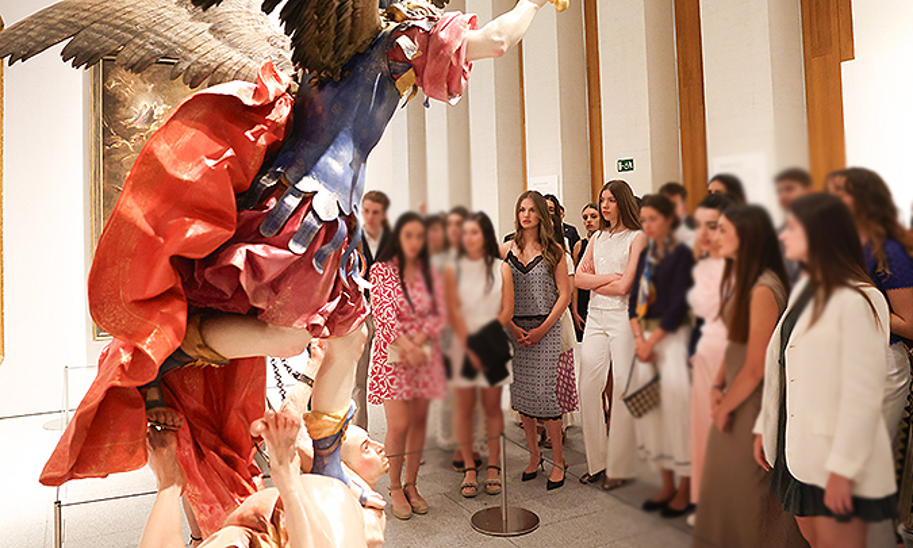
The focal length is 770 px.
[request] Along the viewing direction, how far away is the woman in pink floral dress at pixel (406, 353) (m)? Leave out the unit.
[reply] 4.225
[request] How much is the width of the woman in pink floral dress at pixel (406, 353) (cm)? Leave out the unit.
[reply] 38.0
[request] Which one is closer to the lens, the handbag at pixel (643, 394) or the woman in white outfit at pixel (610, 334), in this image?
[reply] handbag
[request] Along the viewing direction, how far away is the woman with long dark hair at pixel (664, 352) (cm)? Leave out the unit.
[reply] 338.1
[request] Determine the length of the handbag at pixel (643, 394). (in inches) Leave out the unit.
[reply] 10.0
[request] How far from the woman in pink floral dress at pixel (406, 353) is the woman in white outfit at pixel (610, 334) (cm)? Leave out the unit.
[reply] 145.4
